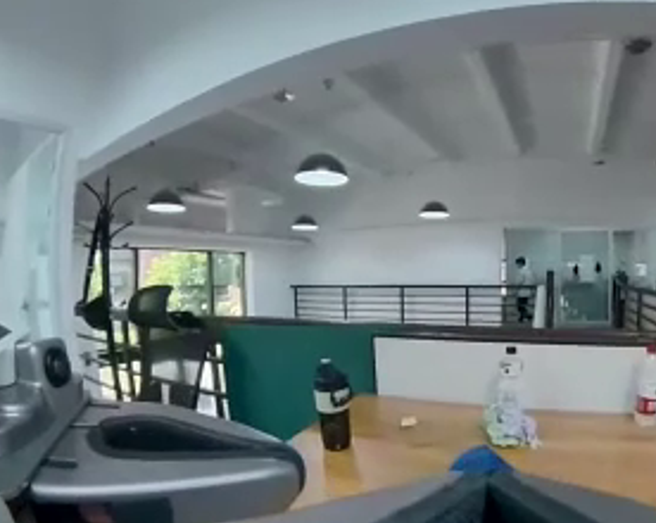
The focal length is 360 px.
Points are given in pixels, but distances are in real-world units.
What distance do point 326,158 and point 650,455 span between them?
3395 millimetres

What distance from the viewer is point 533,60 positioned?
319.7 cm

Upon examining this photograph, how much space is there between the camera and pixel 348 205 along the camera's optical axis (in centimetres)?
737.0

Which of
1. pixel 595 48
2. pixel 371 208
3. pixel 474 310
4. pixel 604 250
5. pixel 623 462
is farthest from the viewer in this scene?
pixel 371 208

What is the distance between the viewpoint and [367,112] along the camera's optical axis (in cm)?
470.5

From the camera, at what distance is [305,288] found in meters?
8.048

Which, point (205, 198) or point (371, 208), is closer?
point (205, 198)

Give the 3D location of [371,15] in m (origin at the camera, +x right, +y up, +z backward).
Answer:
(0.103, 1.005, -1.359)

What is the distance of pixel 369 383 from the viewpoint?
1205 mm

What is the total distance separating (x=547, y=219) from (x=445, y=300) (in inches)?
95.22

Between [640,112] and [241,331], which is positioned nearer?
[241,331]

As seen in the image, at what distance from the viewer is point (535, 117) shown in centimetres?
433.0

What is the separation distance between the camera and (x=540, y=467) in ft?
1.898

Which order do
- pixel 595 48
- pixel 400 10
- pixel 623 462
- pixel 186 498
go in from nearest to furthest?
pixel 186 498, pixel 623 462, pixel 400 10, pixel 595 48

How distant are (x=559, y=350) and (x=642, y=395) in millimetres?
271

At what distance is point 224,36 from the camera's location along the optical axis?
75.29 inches

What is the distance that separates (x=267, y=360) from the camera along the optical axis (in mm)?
1427

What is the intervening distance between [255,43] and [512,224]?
17.057ft

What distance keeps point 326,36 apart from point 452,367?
4.688 ft

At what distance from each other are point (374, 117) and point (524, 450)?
4.829 m

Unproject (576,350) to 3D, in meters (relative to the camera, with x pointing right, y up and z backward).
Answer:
(0.674, -0.251, -0.802)

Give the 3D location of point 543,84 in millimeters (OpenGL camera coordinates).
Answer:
(2382, 2261, -3560)
